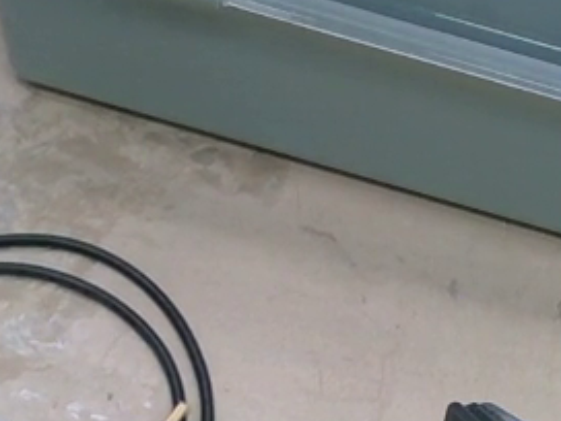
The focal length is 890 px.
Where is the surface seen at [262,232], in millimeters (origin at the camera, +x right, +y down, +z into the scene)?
(-9, 11, 429)

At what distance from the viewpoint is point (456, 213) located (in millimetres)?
458

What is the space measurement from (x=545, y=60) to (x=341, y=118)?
0.10 m

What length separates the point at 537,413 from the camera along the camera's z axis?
1.291 feet

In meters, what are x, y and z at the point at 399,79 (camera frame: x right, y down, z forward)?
(0.050, -0.055, 0.384)

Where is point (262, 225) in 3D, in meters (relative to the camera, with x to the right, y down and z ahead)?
(-0.009, 0.008, 0.430)

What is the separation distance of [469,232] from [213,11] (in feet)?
0.57

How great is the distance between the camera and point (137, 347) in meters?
0.38

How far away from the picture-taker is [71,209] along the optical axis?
16.40 inches

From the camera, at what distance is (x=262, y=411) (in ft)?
1.21

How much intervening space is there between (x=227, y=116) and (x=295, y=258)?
78 mm

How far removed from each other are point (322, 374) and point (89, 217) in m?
0.13

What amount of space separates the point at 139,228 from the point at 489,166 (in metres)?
0.17

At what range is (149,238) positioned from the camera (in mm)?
414

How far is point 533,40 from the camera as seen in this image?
362 mm

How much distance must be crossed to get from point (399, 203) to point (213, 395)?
0.15 m

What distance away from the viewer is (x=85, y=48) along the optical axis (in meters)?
0.42

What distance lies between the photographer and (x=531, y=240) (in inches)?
17.96
